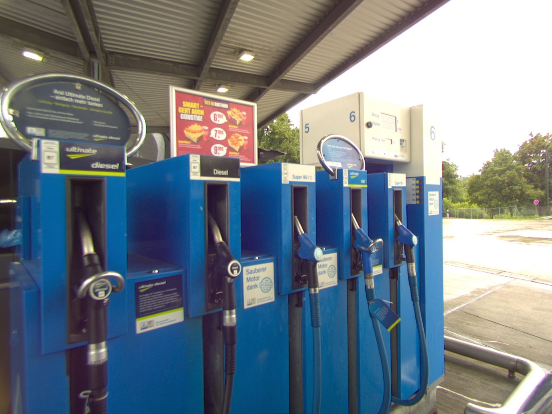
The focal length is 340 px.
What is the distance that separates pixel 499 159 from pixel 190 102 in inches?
2313

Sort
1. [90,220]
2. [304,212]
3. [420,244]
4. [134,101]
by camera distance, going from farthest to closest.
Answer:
[420,244] → [304,212] → [90,220] → [134,101]

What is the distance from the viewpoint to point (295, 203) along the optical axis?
1888 millimetres

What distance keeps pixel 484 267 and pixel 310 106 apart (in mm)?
7886

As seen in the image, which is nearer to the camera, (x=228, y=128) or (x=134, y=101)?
(x=134, y=101)

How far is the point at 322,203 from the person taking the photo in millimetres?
1729

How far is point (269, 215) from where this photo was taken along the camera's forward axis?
2092 millimetres

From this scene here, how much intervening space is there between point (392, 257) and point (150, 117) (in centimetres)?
944

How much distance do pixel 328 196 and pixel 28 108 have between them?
568 inches

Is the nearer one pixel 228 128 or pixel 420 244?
pixel 228 128

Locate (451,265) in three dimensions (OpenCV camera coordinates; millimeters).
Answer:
(4395, 1408, 8472)

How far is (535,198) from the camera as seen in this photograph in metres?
47.5

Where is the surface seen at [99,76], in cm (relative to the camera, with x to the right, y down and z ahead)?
(-52, -37, 102)

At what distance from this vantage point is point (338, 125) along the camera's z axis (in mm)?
1992

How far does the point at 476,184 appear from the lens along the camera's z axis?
54.0 m

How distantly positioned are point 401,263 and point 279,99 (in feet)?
26.9

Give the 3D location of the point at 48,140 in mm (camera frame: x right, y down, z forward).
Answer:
(-1392, -392, 2131)

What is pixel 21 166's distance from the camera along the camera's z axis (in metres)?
1.94

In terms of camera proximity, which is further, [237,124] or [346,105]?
[346,105]

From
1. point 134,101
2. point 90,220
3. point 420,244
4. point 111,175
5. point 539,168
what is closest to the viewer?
point 134,101

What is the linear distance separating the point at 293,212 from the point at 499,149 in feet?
195

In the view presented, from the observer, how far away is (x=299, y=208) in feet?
6.56

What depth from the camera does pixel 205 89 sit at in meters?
1.55
